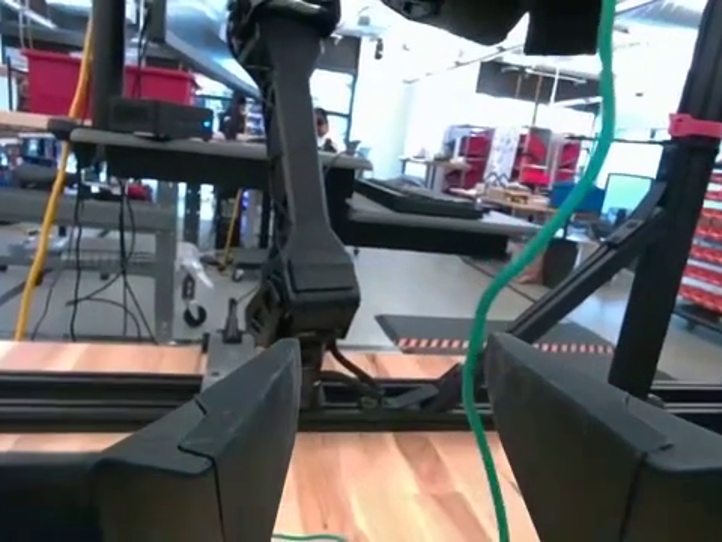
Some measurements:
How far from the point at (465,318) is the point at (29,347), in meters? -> 2.870 m.
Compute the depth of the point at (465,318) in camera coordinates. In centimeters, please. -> 319.1 cm.
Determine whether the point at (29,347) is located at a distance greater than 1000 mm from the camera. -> No.
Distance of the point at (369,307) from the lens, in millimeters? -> 3153 mm.
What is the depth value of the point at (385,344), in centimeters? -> 263.6 cm.
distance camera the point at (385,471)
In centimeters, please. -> 40.5 cm.
